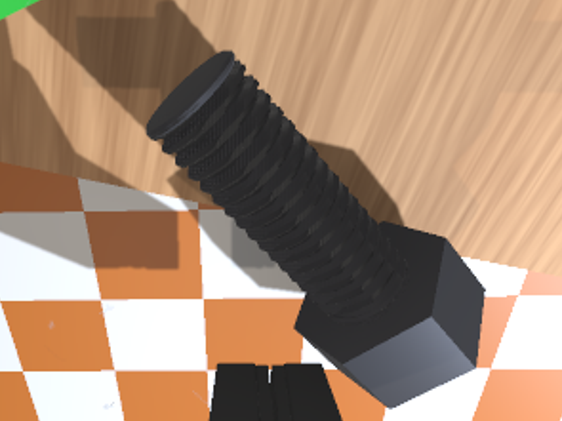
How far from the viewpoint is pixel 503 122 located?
0.352 feet

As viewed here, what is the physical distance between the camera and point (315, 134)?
10.4cm

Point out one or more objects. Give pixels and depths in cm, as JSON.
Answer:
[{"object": "bolt", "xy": [347, 261], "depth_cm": 9.1}]

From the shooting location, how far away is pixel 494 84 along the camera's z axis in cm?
10.3

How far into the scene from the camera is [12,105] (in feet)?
0.308

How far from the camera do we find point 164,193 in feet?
0.352

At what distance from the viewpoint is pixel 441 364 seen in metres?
0.096

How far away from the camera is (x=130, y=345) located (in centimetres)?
13.0
